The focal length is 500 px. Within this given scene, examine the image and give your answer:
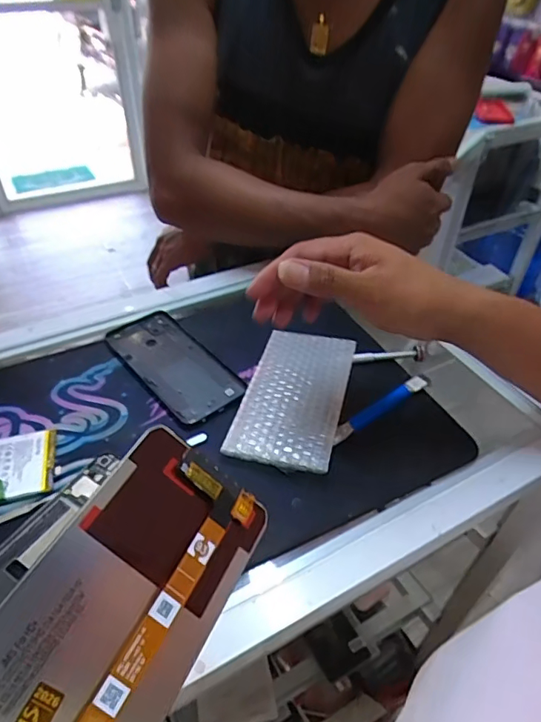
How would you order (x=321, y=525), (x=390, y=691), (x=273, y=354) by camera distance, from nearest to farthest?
1. (x=321, y=525)
2. (x=273, y=354)
3. (x=390, y=691)

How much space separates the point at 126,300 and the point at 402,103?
169.7 centimetres

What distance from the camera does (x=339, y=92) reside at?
646 mm

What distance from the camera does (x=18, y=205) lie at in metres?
2.364

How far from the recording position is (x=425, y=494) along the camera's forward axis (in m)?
0.401

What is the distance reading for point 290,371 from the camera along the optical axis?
475 mm

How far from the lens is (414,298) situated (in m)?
0.341

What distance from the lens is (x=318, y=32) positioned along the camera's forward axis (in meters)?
0.502

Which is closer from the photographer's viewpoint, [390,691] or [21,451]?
[21,451]

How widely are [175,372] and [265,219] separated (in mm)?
215

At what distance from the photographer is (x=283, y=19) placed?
0.504 metres

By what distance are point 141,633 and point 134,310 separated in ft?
6.940

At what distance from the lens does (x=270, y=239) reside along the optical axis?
1.977 feet

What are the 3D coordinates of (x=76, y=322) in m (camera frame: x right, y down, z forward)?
(-0.824, -0.165, 2.111)

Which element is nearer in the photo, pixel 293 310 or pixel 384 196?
pixel 293 310

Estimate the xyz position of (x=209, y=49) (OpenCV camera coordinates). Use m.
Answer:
(-0.066, -0.335, 0.534)

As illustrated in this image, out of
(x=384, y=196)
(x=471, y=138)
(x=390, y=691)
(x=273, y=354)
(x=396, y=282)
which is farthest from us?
(x=471, y=138)

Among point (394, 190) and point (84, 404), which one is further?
point (394, 190)

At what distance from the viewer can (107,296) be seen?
83.77 inches

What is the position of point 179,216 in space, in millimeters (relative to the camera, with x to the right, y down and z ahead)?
(-110, -175, 602)

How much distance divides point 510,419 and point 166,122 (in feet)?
1.679

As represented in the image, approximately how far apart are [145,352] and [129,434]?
0.101m

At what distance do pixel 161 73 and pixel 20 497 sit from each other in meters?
0.440
